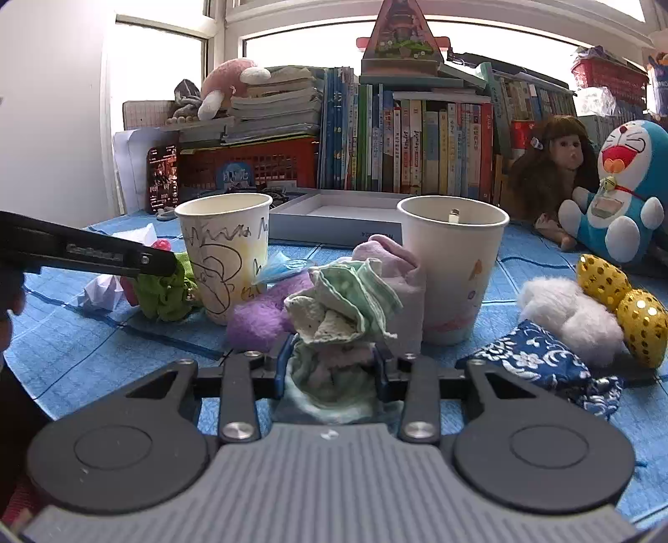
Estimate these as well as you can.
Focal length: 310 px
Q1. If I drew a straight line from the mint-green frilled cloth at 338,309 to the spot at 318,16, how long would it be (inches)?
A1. 36.0 inches

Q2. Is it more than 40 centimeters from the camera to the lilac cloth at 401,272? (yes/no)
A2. no

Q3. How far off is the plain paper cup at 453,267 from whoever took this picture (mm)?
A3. 176 millimeters

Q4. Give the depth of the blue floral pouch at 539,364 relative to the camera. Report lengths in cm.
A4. 13.2 centimeters

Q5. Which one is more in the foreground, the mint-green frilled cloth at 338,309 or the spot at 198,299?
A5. the mint-green frilled cloth at 338,309

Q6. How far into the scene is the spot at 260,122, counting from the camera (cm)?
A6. 59.7 centimeters

